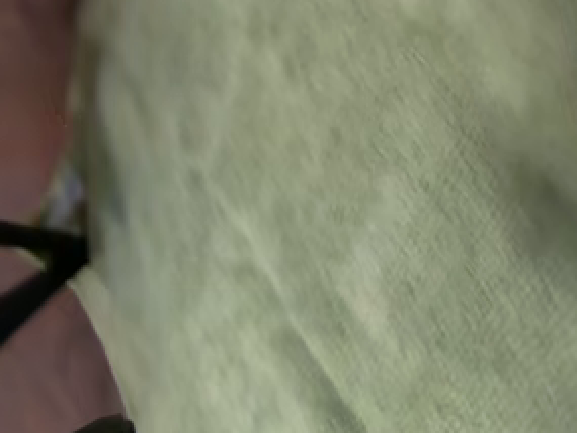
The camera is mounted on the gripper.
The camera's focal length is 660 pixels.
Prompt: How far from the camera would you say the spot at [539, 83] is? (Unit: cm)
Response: 10.4 centimetres.

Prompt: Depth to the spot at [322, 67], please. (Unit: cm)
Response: 16.1 centimetres.

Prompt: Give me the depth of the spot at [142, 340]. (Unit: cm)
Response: 29.2 centimetres.

